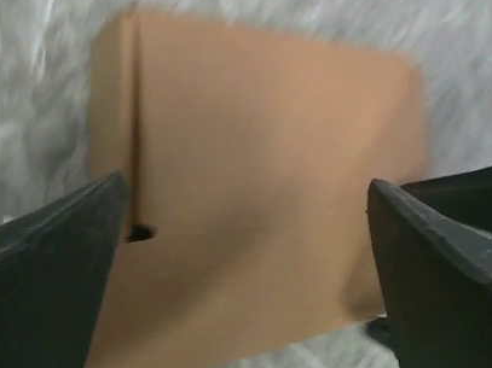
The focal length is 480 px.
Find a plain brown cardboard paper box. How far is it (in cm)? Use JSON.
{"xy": [249, 136], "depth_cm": 20.4}
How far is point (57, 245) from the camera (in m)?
0.100
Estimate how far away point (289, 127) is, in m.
0.217
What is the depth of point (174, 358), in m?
0.158
